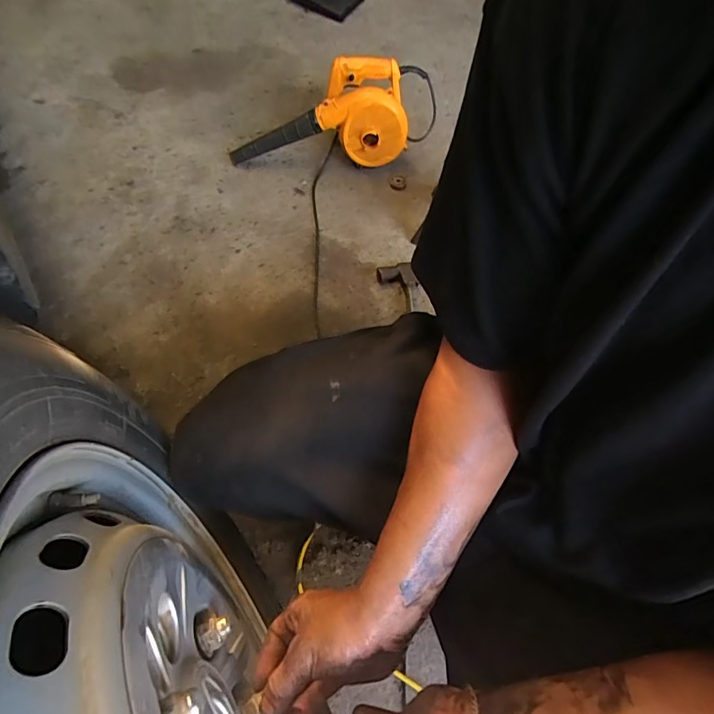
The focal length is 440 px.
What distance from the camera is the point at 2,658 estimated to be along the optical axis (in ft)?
0.66

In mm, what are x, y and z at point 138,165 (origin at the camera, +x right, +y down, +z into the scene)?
(-514, -451, 1023)

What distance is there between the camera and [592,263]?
0.20m

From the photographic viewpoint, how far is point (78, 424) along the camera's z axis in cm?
33.4

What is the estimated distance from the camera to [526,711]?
285 millimetres

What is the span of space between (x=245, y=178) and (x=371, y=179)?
295 mm

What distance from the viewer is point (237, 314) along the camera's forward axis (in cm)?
87.2

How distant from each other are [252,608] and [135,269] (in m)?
0.69

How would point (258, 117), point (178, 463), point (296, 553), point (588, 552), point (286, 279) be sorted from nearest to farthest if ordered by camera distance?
1. point (588, 552)
2. point (178, 463)
3. point (296, 553)
4. point (286, 279)
5. point (258, 117)

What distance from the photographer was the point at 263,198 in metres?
1.00

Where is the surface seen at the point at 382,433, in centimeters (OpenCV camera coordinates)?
(2.4, 7.2, 41.9)

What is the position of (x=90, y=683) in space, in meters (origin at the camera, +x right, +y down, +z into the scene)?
(-0.126, 0.154, 0.210)

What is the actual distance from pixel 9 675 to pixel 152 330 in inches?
28.76

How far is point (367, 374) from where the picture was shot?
1.414ft

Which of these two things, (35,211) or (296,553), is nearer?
(296,553)

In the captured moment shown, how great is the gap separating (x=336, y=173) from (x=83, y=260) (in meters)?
0.58

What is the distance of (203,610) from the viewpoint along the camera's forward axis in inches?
15.45

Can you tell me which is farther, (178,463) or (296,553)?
(296,553)

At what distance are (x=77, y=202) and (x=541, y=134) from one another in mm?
1079

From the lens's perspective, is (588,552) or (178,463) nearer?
(588,552)

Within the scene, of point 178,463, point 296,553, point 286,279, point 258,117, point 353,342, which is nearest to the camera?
point 178,463

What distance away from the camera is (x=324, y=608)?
36.5cm

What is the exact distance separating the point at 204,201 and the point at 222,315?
297 mm
